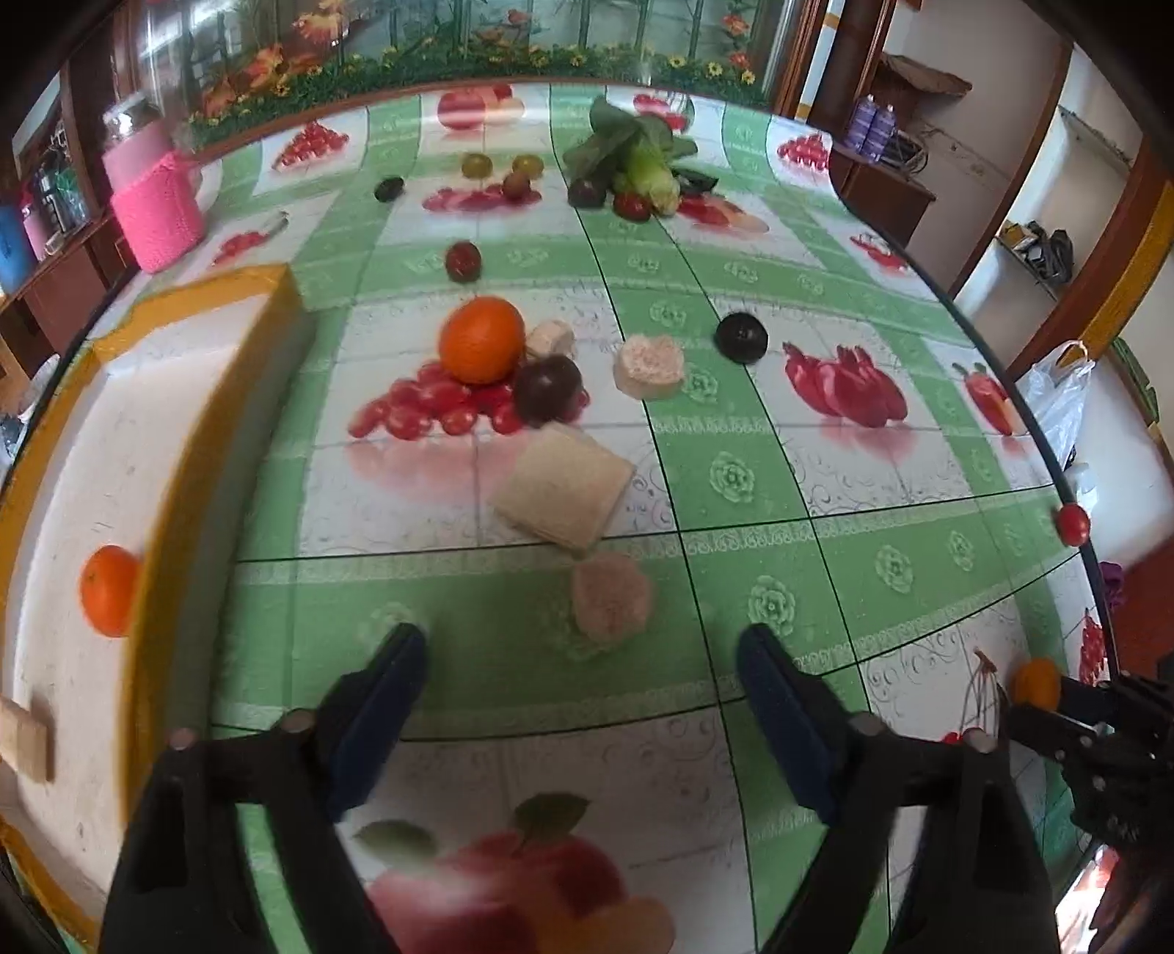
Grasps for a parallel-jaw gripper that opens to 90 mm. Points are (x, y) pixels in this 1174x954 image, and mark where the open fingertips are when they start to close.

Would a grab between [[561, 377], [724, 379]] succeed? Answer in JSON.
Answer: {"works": false, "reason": "blocked"}

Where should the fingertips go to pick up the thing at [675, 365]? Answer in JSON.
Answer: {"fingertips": [[589, 360], [703, 396]]}

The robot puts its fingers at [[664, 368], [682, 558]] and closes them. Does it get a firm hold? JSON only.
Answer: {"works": false, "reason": "misses"}

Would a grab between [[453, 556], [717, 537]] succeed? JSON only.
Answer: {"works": false, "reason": "slips"}

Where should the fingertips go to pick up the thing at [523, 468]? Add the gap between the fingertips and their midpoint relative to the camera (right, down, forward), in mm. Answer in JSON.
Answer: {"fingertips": [[520, 589], [657, 492]], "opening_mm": 57, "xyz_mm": [5, 10, 140]}

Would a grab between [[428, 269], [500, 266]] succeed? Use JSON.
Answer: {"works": true}

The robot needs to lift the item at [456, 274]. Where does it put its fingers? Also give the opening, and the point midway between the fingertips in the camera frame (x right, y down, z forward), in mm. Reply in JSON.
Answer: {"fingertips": [[425, 274], [500, 265]], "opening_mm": 41, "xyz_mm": [-62, -126, 211]}

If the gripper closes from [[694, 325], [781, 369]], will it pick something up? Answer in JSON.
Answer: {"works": true}

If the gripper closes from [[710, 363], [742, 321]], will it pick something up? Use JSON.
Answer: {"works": true}

